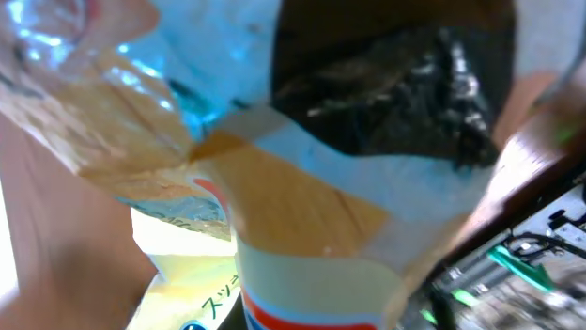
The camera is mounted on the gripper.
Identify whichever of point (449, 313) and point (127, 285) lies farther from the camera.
Point (127, 285).
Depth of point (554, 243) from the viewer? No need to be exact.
333 mm.
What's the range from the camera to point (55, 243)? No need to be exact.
664 mm.
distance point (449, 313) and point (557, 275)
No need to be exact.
133 mm.
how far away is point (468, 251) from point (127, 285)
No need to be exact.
675 mm.
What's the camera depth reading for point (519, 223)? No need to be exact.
336 mm.
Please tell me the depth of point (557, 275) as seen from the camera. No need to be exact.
355 mm.
